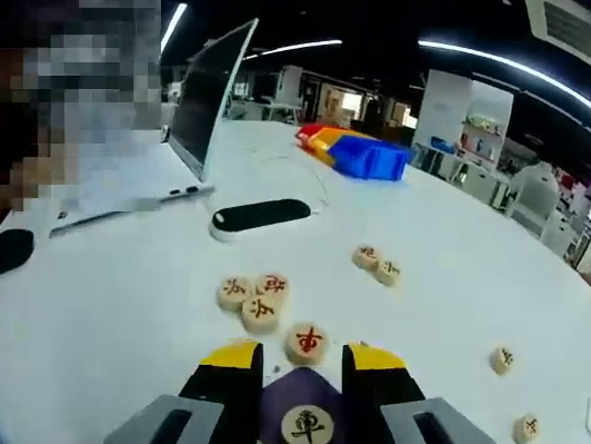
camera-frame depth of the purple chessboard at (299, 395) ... 10.7 centimetres
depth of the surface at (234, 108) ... 477.1 centimetres
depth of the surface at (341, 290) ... 19.2 centimetres
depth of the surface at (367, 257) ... 22.3 centimetres
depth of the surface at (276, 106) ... 491.0 centimetres
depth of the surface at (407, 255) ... 25.4 centimetres
